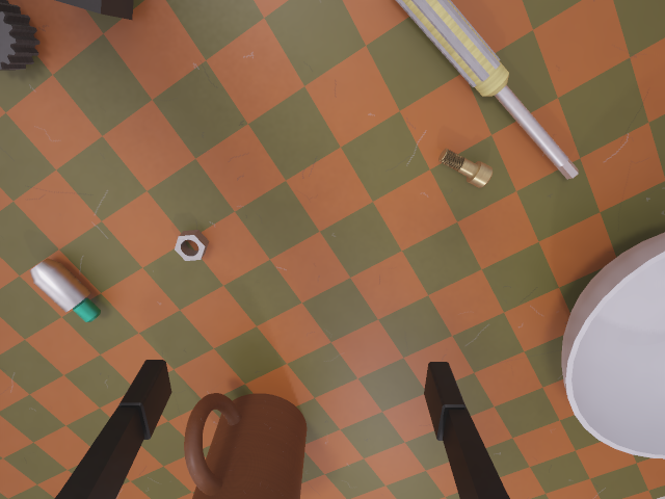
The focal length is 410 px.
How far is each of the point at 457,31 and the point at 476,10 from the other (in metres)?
0.02

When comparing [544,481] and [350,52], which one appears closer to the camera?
[350,52]

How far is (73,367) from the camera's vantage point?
29.2 centimetres

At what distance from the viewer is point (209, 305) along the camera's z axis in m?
0.27

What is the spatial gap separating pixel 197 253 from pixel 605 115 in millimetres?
234

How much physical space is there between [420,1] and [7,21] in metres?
0.19

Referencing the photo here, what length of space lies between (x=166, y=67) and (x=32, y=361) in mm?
228

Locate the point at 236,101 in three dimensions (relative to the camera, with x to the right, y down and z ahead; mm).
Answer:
(-50, -77, 216)

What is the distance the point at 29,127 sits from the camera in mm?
224

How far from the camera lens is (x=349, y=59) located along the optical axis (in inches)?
8.13

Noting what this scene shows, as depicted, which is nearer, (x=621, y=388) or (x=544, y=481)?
(x=621, y=388)

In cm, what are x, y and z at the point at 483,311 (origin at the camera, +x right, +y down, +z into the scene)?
(9.7, 4.0, 26.5)

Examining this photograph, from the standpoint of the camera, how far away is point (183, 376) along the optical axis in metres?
0.29

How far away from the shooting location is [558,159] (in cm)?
21.3

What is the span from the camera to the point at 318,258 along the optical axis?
252 mm

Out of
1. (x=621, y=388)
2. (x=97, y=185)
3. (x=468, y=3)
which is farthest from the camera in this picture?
(x=621, y=388)

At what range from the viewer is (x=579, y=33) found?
0.654 ft
